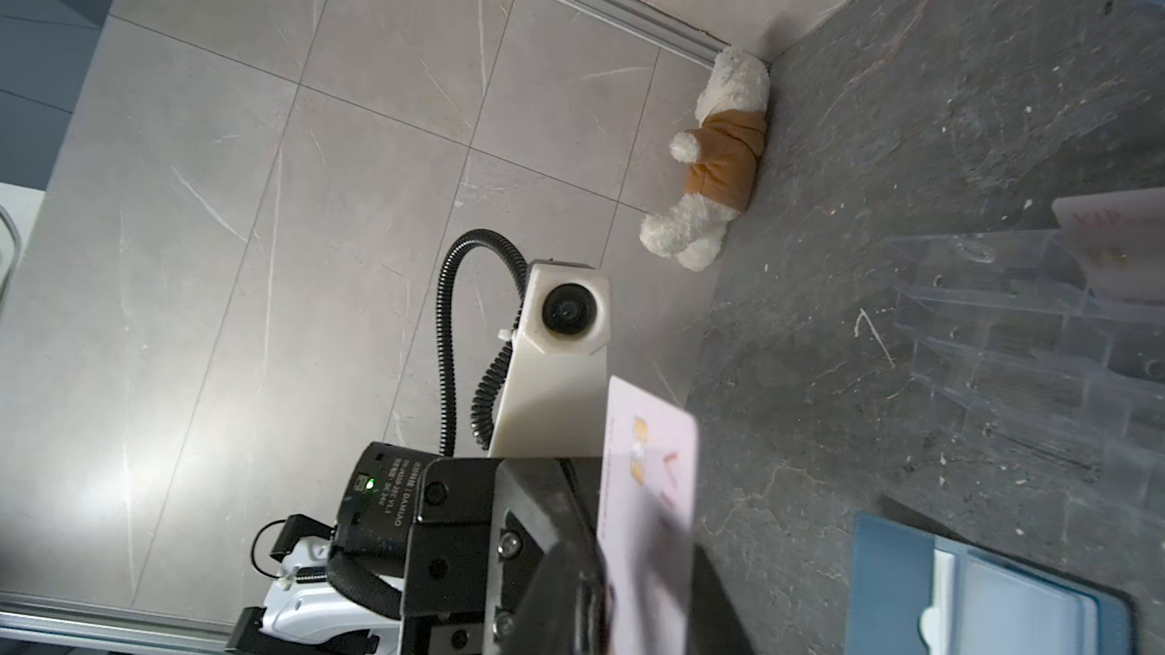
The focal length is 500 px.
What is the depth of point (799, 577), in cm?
44.3
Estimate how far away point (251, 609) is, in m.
0.38
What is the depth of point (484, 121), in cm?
79.7
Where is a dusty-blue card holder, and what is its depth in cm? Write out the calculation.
Pixel: (982, 628)
Edge pixels: (847, 616), (1134, 641)
Size in pixels = sqrt((1134 - 847)**2 + (641 - 616)**2) = 288 px
True size ~ 16.6 cm
Depth = focal length * true size / size in pixels = 500 * 16.6 / 288 = 28.8 cm
